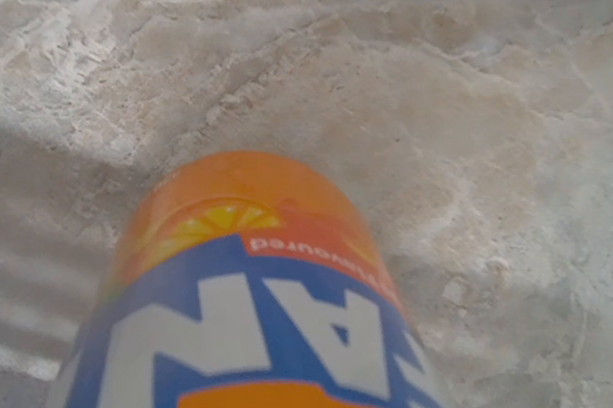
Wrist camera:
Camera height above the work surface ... 0.161 m
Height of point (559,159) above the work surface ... 0.000 m
